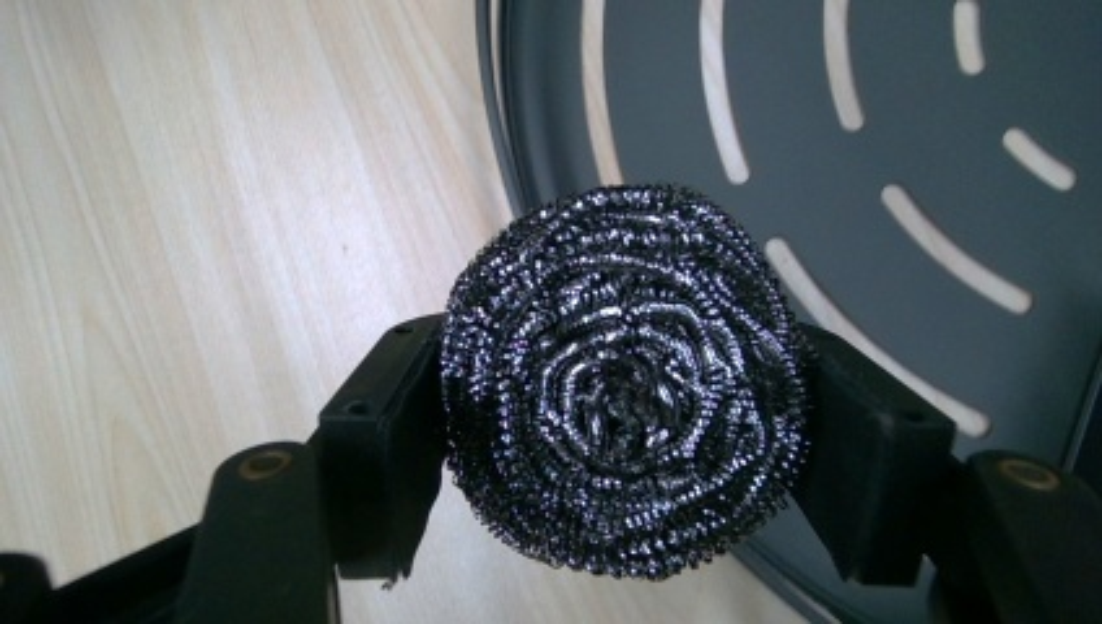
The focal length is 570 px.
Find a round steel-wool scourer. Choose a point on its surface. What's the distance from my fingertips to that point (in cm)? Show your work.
Where the fingertips would meet: pixel (594, 355), depth ≈ 11.2 cm
Round steel-wool scourer: pixel (625, 347), depth ≈ 6.9 cm
Ahead = object depth - fingertip depth = 6.9 - 11.2 = -4.3 cm
Right of the fingertips ≈ 0.0 cm
Down from the fingertips ≈ -0.4 cm
Distance = √(ahead² + right² + down²) = √((-4.3)² + 0.0² + (-0.4)²) = 4.3 cm
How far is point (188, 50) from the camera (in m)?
0.21
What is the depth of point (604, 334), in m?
0.07
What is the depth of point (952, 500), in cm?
6.4
